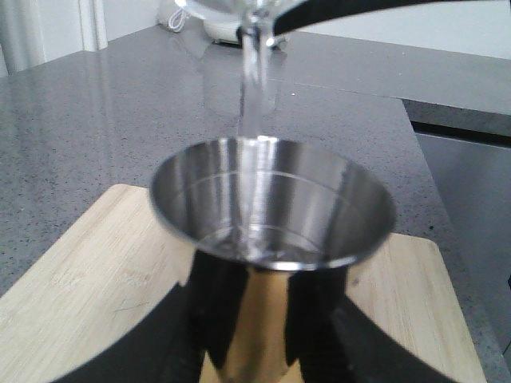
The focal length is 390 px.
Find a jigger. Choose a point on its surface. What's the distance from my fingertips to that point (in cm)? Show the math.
Where the fingertips would meet: pixel (254, 287), depth ≈ 11.6 cm
Jigger: pixel (277, 215), depth ≈ 10.1 cm
Forward = object depth − fingertip depth = 10.1 − 11.6 = -1.5 cm
Right of the fingertips ≈ 0.6 cm
Down from the fingertips ≈ -2.3 cm
Total distance = √(forward² + right² + down²) = √((-1.5)² + 0.6² + (-2.3)²) = 2.8 cm
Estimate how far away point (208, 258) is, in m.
0.060
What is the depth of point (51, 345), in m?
0.208
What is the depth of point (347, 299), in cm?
9.2
